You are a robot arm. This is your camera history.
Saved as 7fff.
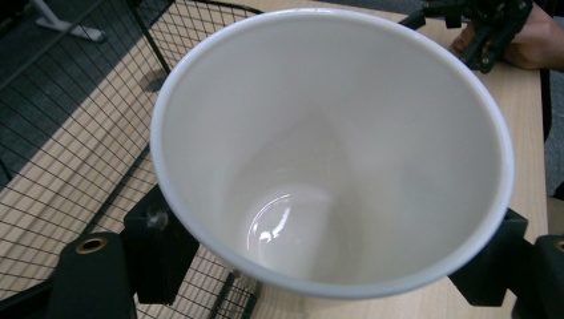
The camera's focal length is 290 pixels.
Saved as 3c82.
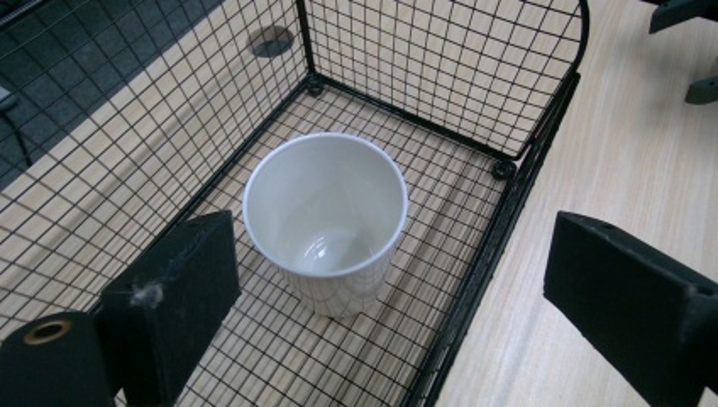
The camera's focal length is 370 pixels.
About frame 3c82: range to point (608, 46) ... 36.8 centimetres.
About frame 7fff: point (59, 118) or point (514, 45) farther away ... Point (59, 118).
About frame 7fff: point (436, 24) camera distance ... 45.3 centimetres.
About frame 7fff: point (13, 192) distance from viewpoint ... 35.7 centimetres.
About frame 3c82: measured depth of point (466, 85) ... 34.2 centimetres.
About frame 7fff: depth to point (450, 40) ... 43.1 centimetres.
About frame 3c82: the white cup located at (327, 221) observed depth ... 25.3 centimetres.
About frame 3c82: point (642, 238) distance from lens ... 27.1 centimetres.
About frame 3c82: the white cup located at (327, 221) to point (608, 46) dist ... 34.3 centimetres.
